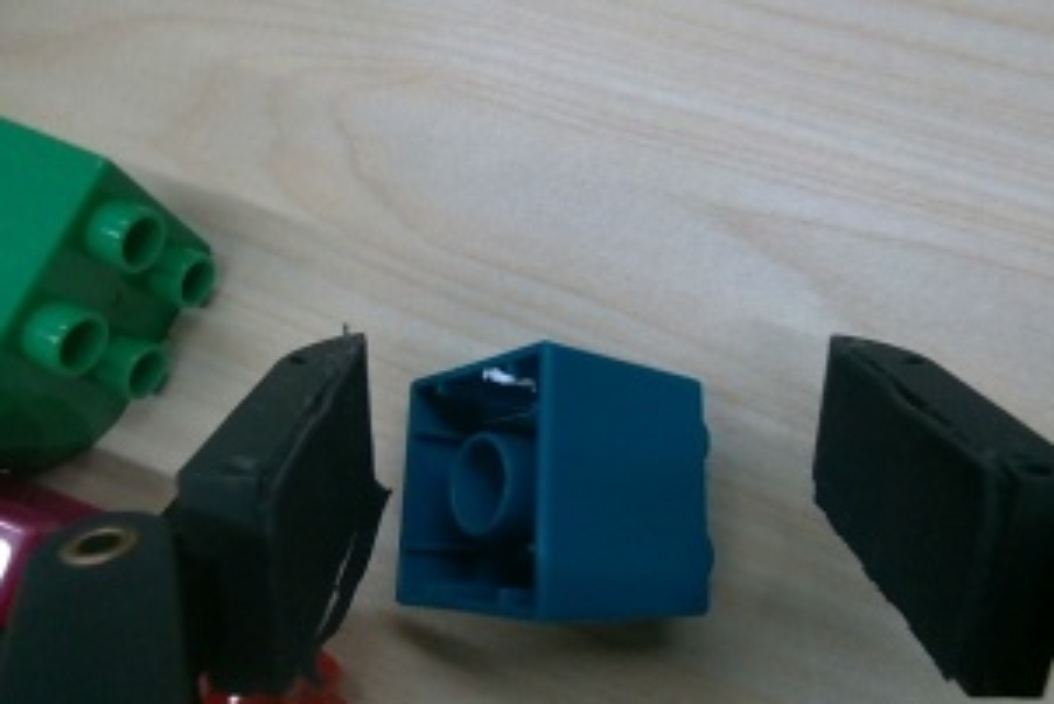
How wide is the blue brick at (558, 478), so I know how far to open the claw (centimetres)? Approx. 3.6 cm.
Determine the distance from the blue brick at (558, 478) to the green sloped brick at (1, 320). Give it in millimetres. Approx. 74 mm.
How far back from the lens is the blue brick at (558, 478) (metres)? Approx. 0.094 m.
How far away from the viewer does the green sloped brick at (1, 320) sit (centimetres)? Approx. 9.6 cm.
